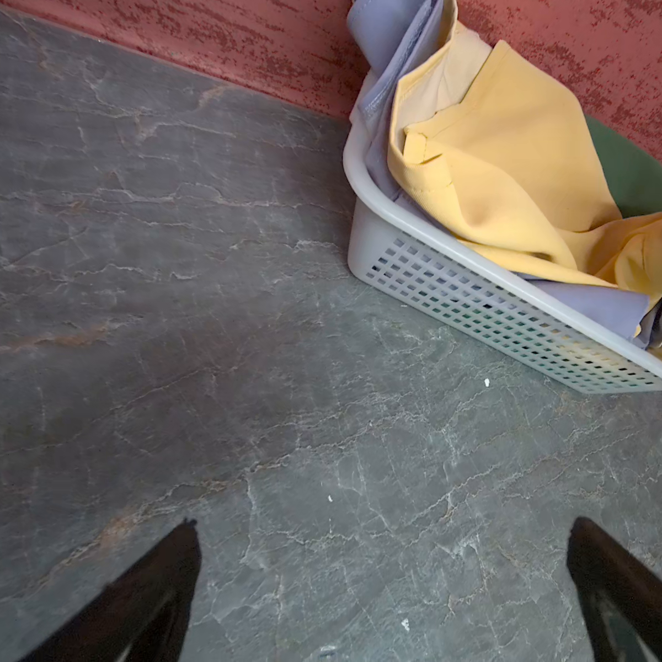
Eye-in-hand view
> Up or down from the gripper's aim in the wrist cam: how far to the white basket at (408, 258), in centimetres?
up: 1.2
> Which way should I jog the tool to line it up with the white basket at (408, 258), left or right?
right
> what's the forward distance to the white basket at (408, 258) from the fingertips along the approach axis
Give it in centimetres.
18.9
